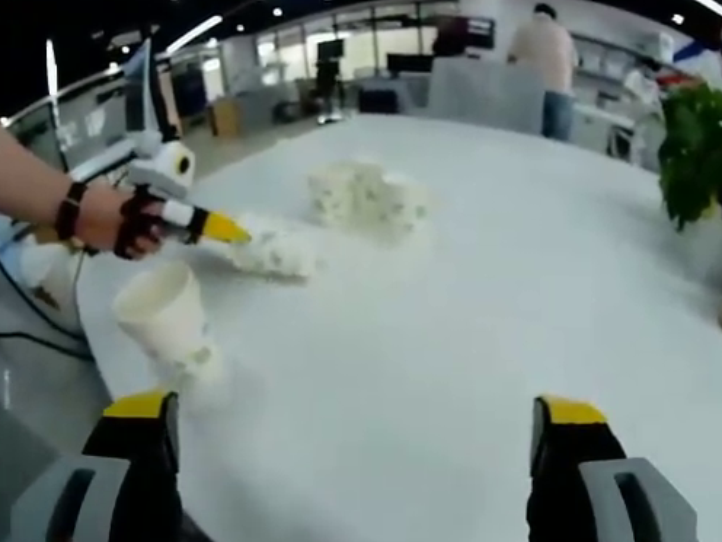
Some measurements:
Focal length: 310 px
What's the depth to the spot at (114, 104) in inches? Reply in plain English.
=> The distance from the camera to the spot at (114, 104) is 154.3 in.
I'd like the distance from the camera to the spot at (336, 66). In inches, please. Reply in plain English.
=> From the viewpoint of this photo, the spot at (336, 66) is 173.2 in away.
What's the depth of the spot at (446, 344) in this frame in inches? Reply in plain English.
=> The estimated depth of the spot at (446, 344) from the camera is 10.3 in.
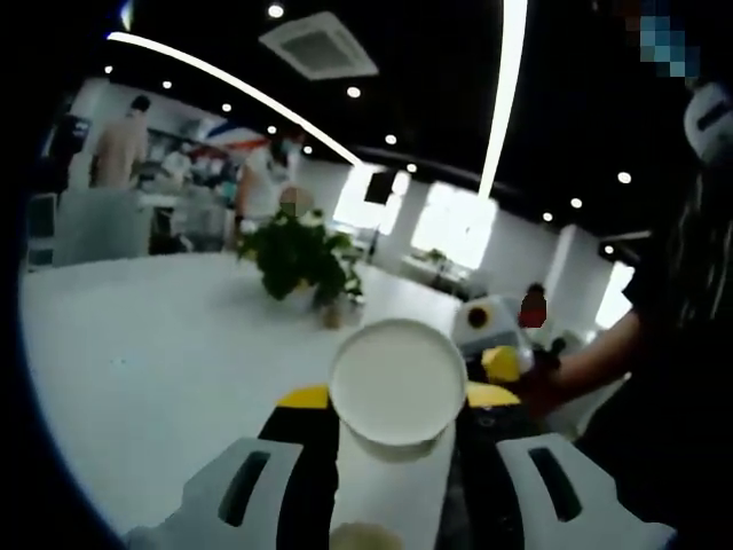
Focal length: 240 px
What's the depth to the spot at (328, 159) in inches? Reply in plain English.
=> The distance from the camera to the spot at (328, 159) is 207.3 in.
I'd like the distance from the camera to the spot at (328, 180). In inches, please. Reply in plain English.
=> From the viewpoint of this photo, the spot at (328, 180) is 207.9 in away.
What's the depth of the spot at (387, 340) in this frame in inches? Reply in plain English.
=> The estimated depth of the spot at (387, 340) from the camera is 3.8 in.
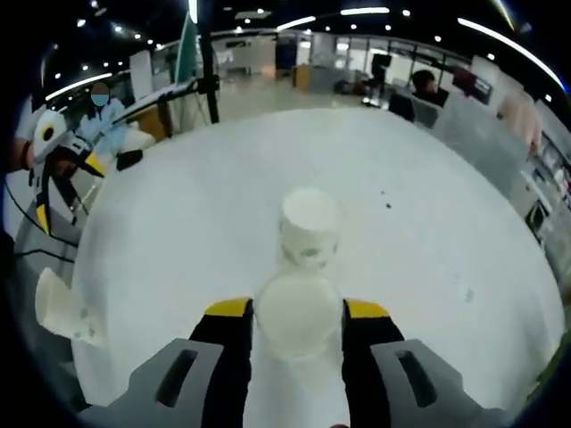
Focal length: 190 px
What's the depth to the spot at (318, 60) in inches? Reply in plain English.
=> The distance from the camera to the spot at (318, 60) is 152.6 in.
I'd like the distance from the camera to the spot at (420, 176). In inches, please. Reply in plain English.
=> From the viewpoint of this photo, the spot at (420, 176) is 14.4 in away.
What's the depth of the spot at (273, 200) in this frame in inches? Reply in plain English.
=> The estimated depth of the spot at (273, 200) from the camera is 11.2 in.
